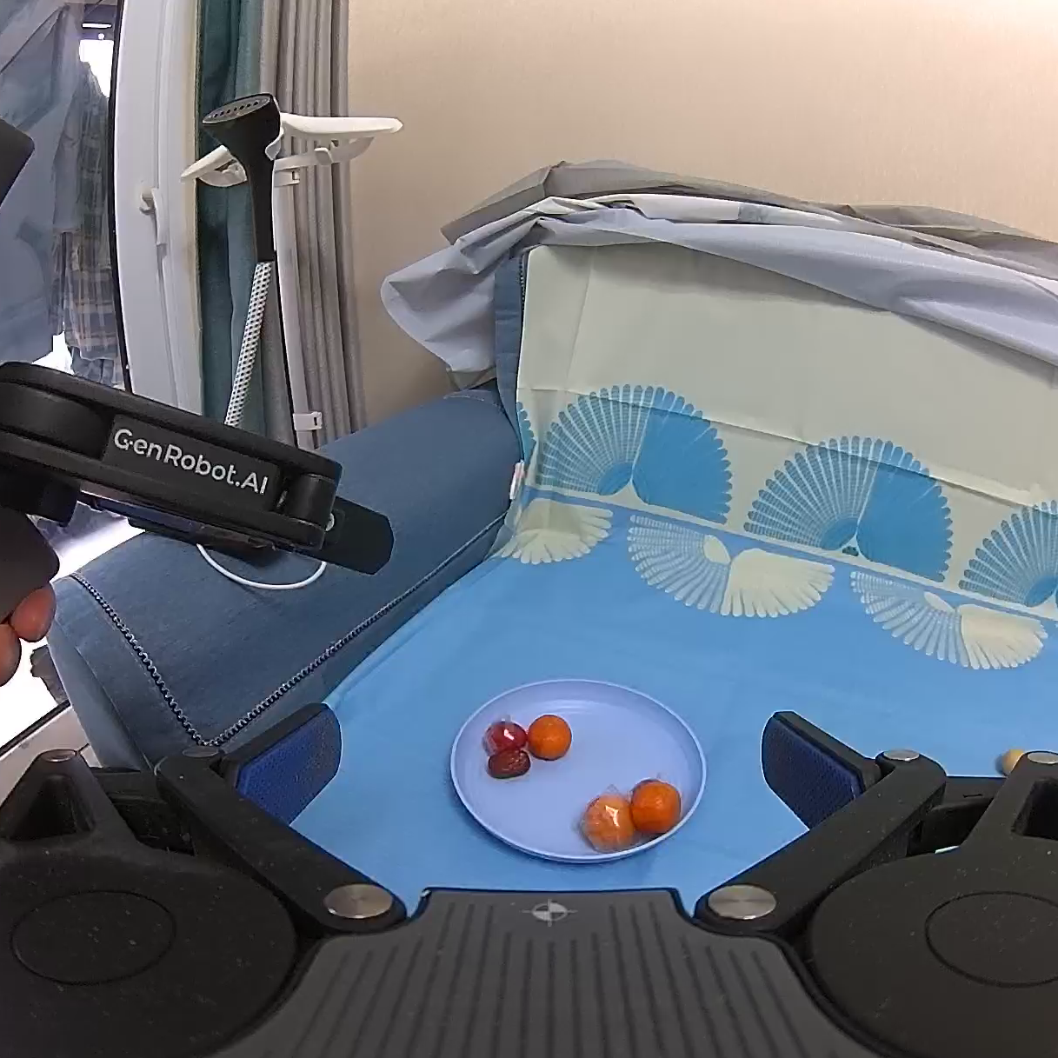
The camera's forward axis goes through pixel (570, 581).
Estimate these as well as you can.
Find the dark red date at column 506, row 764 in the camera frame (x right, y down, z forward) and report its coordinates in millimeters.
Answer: (-38, 161, 495)
